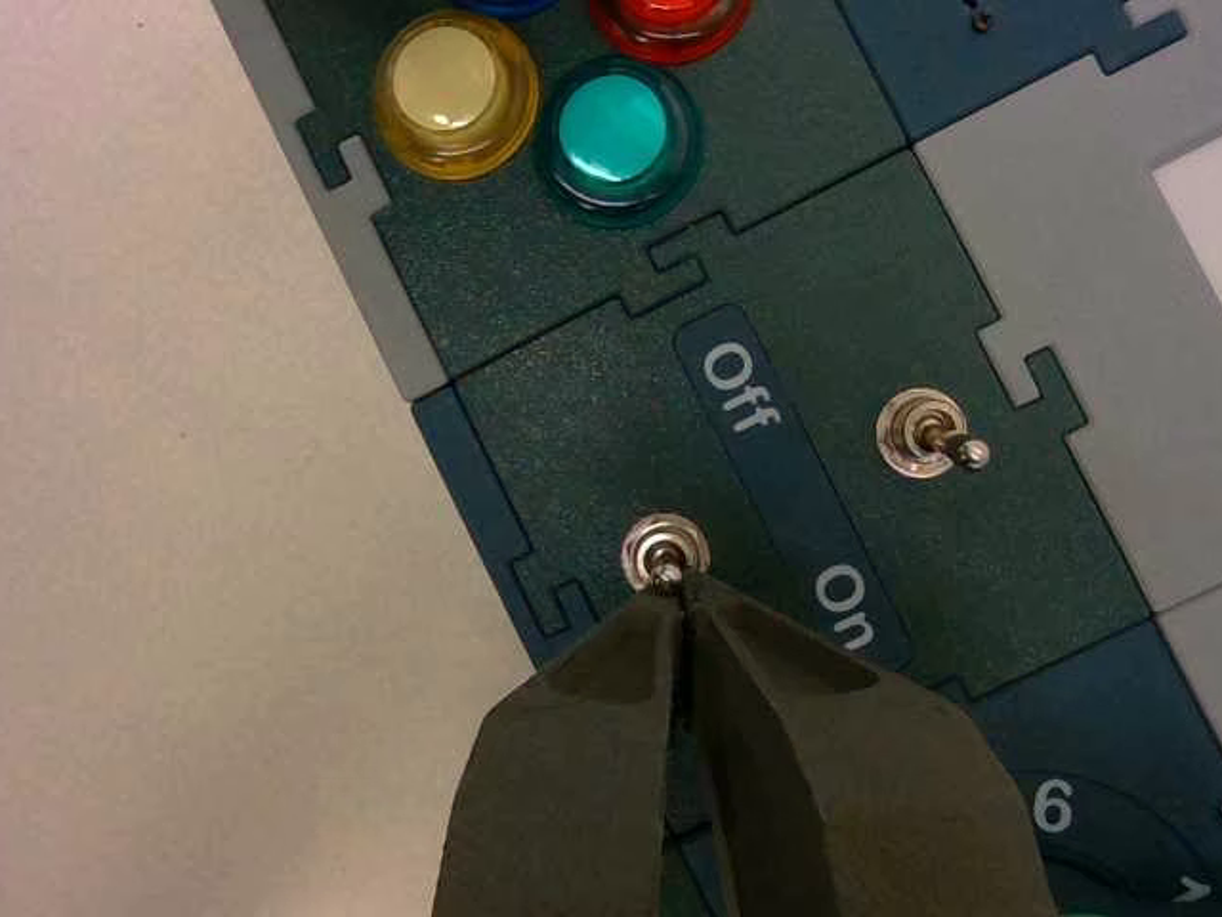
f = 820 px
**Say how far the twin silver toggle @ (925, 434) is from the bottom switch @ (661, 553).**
Approx. 53 millimetres

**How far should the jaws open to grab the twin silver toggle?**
Approx. 16 millimetres

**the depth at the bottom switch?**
Approx. 157 millimetres

